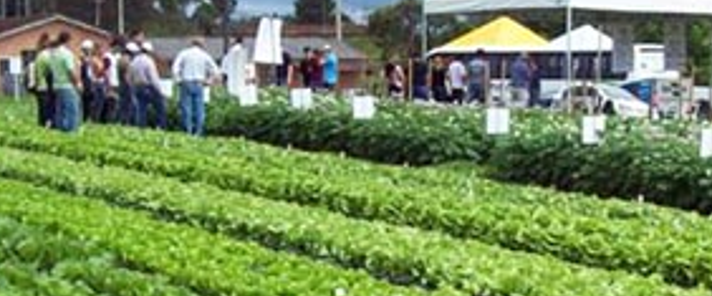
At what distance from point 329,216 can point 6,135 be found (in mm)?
10804

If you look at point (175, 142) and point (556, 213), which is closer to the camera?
point (556, 213)

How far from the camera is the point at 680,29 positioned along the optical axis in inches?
1273

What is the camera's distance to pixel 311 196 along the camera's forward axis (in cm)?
1474

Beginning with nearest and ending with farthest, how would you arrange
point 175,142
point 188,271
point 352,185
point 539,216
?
1. point 188,271
2. point 539,216
3. point 352,185
4. point 175,142

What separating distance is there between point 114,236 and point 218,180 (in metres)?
5.42

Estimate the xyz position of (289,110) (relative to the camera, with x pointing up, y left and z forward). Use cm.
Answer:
(57, 101, 2337)

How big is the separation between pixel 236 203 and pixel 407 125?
7.57 m

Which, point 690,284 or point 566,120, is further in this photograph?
point 566,120

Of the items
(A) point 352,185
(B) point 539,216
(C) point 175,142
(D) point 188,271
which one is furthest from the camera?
(C) point 175,142

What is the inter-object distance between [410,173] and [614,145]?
94.1 inches

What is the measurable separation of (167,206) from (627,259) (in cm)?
457

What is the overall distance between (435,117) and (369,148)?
0.99 metres

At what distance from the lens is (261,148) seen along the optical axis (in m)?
19.4

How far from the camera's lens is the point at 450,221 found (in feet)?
41.3

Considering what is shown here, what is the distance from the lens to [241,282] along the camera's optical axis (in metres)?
9.02

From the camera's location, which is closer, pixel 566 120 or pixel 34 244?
pixel 34 244

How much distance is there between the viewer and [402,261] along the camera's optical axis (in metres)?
10.2

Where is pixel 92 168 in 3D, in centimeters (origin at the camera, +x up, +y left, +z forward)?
(-23, 291, 1708)

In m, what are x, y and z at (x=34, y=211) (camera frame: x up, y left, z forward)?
(-0.50, 2.55, 12.28)

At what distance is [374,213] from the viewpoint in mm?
13651

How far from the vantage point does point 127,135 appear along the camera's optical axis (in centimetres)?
2077

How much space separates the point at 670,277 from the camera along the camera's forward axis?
10.3 meters
